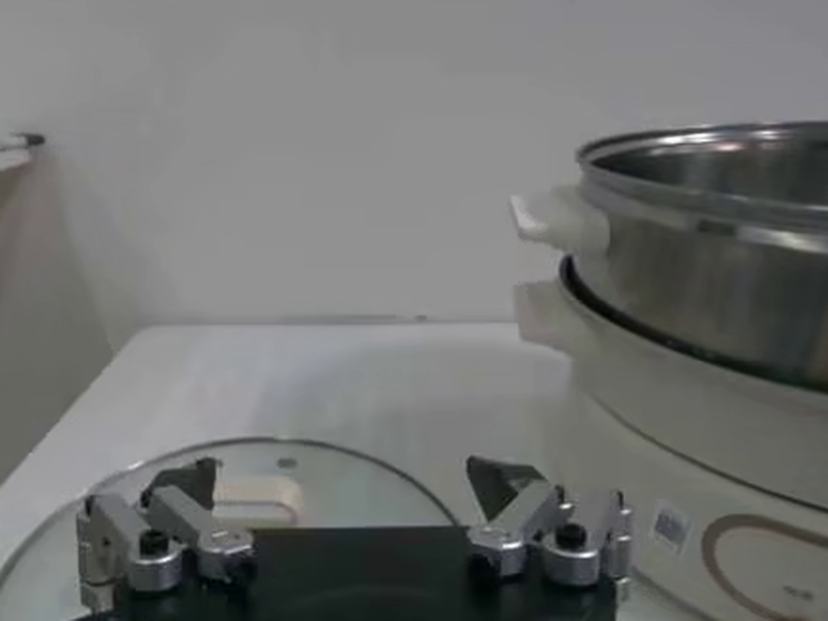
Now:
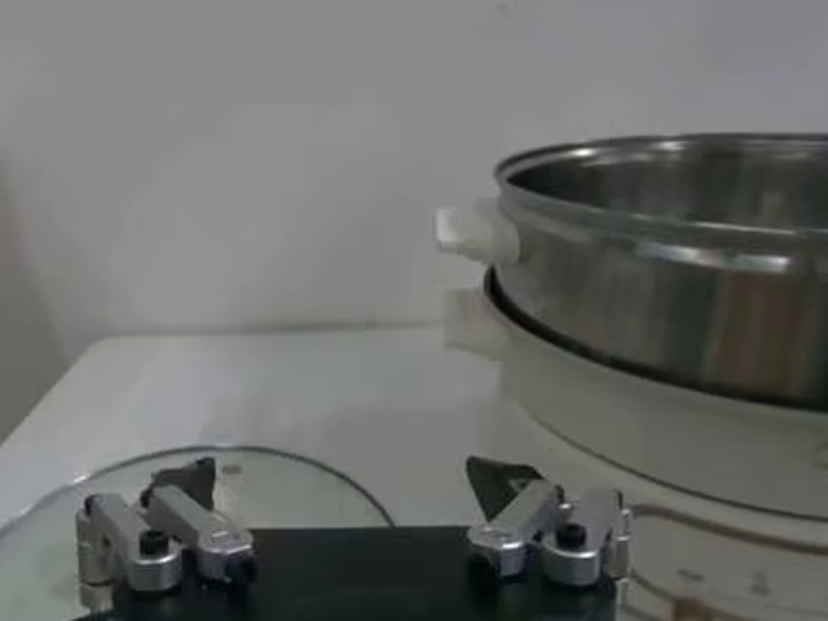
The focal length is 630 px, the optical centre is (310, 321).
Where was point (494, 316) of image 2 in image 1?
[576, 309]
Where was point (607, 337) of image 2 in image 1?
[711, 332]
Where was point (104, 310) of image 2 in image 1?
[149, 298]
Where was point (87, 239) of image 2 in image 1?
[134, 226]
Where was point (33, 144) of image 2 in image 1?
[84, 128]
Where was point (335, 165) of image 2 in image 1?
[390, 154]
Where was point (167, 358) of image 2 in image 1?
[213, 347]
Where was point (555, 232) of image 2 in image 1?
[654, 218]
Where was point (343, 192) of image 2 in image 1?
[397, 181]
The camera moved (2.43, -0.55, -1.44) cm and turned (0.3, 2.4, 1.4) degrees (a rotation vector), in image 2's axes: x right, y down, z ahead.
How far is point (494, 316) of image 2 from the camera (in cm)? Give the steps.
Same point in image 1: (576, 309)
Lens distortion: small
With the camera's turn undone = (576, 309) rotated by (-0.3, -2.4, -1.4) degrees = (545, 306)
Parallax in x = 545 - 494 = 51 px
Pixels from centre = 545 - 310 = 235 px
Depth = (focal length · move right - pixels from centre · move ahead) / parallax = (630 · 2.43 - 235 · (-1.44)) / 51 = (1530.9 - (-338.4)) / 51 = 1869.3 / 51 = 36.7 cm
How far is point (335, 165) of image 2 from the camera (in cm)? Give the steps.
Same point in image 1: (390, 154)
Lens distortion: small
With the camera's turn undone = (390, 154) rotated by (-0.3, -2.4, -1.4) degrees = (359, 157)
Parallax in x = 359 - 335 = 24 px
Pixels from centre = 359 - 310 = 49 px
Depth = (focal length · move right - pixels from centre · move ahead) / parallax = (630 · 2.43 - 49 · (-1.44)) / 24 = (1530.9 - (-70.56)) / 24 = 1601.46 / 24 = 66.7 cm
